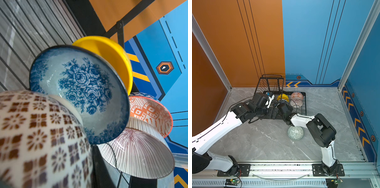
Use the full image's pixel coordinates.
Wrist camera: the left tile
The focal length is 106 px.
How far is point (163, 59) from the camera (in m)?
0.333
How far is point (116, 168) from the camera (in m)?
0.204
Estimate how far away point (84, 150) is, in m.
0.064
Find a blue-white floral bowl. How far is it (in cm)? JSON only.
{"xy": [83, 91], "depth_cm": 15.9}
